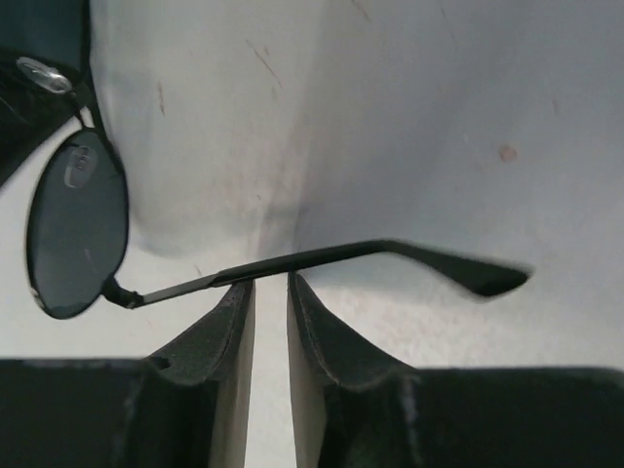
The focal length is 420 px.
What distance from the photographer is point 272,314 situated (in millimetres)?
166

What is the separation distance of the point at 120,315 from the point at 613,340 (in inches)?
7.60

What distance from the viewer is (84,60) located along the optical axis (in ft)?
0.429

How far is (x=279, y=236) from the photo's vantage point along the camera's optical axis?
0.481 feet

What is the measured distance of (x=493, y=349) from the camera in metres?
0.143

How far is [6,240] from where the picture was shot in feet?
0.647

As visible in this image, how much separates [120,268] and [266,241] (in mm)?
77

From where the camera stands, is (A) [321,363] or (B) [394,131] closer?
(A) [321,363]

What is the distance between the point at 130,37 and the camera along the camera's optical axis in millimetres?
127

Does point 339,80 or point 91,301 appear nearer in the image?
point 339,80

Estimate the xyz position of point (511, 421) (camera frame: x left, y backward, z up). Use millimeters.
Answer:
(-14, -31, -14)

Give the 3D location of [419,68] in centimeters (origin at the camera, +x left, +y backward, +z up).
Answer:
(-2.7, -10.9, 4.2)

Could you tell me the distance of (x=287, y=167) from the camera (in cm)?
13.3

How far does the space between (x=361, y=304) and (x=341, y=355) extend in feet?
0.235

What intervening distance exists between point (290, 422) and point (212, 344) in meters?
0.131

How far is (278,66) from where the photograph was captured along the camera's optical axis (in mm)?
119

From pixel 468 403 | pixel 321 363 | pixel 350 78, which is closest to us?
pixel 468 403

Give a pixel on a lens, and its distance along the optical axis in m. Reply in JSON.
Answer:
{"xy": [77, 224], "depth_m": 0.139}
